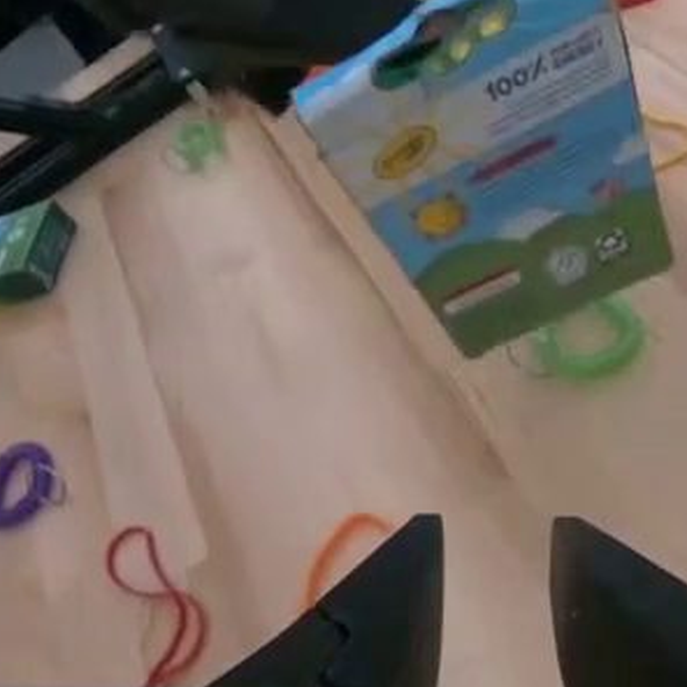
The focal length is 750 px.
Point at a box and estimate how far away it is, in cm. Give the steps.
Position in the image: (474, 124)
Opposite edges: (368, 216), (635, 93)
Apparent size = sqrt((635 - 368)**2 + (216 - 93)**2) = 294 px
True size ~ 7.3 cm
Distance from the camera = focal length * true size / apparent size = 750 * 7.3 / 294 = 18.6 cm
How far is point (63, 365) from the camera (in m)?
0.48
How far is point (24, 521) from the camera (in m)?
0.42
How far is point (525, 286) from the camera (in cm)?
23.2
